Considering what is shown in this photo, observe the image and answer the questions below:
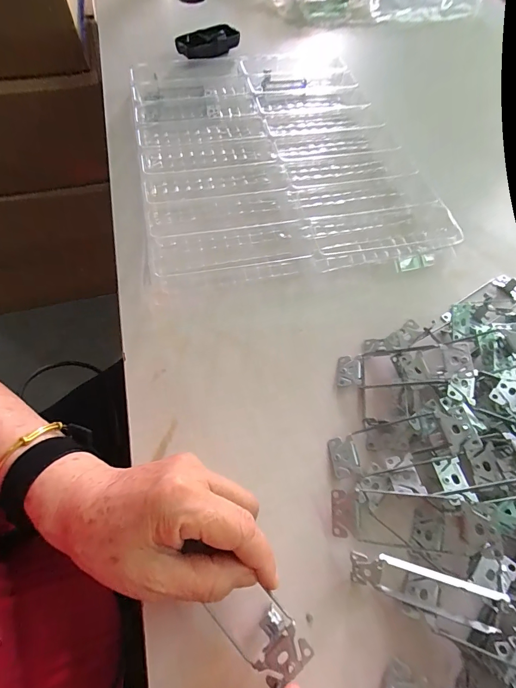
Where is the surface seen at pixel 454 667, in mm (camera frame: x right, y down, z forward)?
(128, 210, 223)

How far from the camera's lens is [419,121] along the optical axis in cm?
91.7

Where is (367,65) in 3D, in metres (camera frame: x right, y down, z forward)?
(0.240, -0.614, 0.756)

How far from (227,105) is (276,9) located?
383 millimetres

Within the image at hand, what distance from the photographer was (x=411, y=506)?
0.867ft

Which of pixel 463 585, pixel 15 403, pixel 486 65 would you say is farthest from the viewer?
pixel 486 65

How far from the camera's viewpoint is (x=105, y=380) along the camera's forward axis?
18.67 inches

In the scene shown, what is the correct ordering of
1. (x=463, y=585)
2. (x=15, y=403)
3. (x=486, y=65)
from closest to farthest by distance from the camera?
(x=463, y=585) → (x=15, y=403) → (x=486, y=65)

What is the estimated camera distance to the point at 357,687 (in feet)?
0.716

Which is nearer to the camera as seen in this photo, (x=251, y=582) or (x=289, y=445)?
(x=251, y=582)

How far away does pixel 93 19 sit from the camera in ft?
2.822

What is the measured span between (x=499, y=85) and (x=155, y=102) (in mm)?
847

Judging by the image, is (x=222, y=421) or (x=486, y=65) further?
(x=486, y=65)

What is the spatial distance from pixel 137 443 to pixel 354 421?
18.4 cm

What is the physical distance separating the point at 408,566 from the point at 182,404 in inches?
8.02

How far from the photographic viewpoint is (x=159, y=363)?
320 millimetres

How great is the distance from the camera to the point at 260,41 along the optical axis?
2.236 ft

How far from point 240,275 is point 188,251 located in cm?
6.6

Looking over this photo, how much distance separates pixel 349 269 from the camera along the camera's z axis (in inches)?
14.89

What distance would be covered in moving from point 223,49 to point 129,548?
730 millimetres

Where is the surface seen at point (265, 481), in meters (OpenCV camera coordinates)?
(0.006, 0.111, 0.275)

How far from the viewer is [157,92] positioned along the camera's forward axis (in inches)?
20.51
